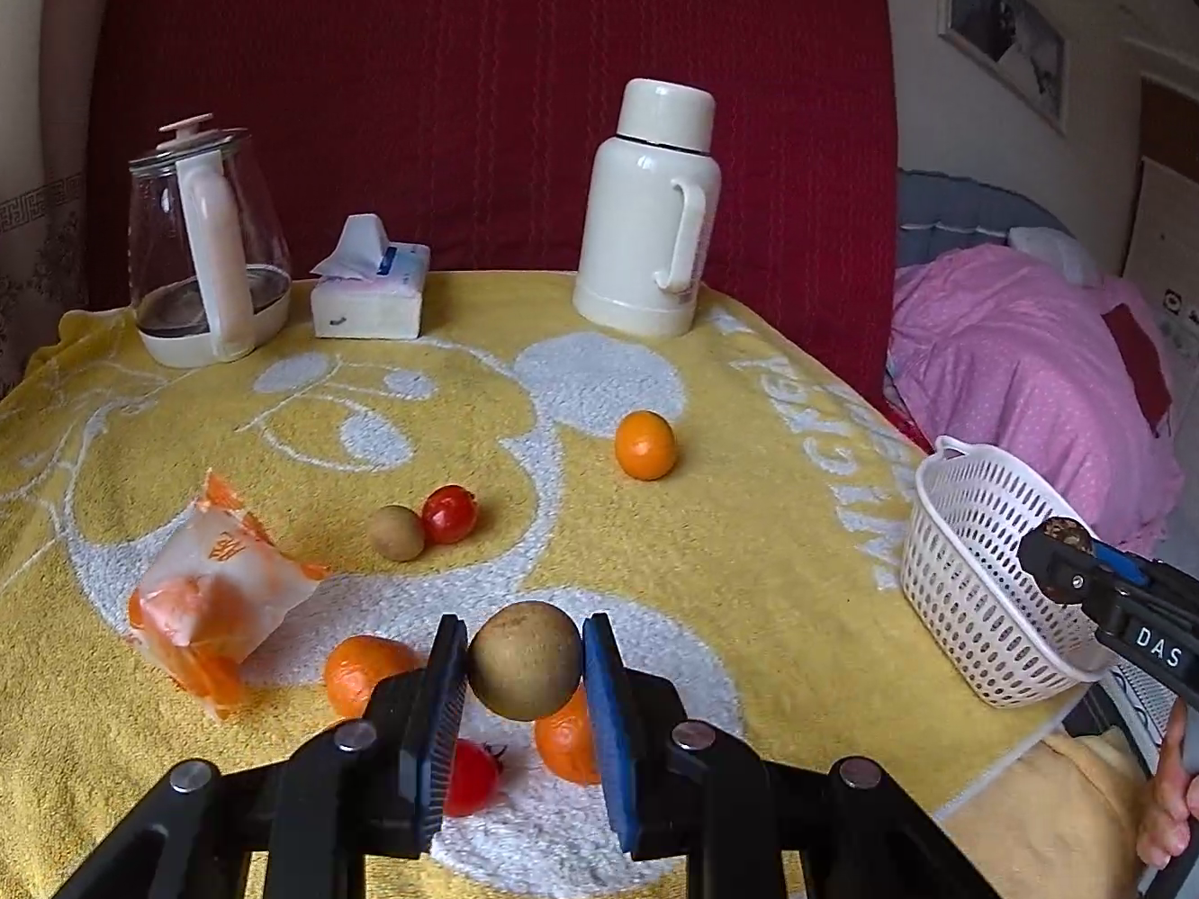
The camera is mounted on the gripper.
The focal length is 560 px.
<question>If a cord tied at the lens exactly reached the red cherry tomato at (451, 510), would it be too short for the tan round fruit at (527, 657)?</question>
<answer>no</answer>
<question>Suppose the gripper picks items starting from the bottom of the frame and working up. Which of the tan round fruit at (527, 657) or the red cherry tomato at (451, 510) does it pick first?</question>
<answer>the tan round fruit</answer>
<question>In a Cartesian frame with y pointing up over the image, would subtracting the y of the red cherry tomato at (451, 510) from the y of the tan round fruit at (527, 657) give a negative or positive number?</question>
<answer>negative</answer>
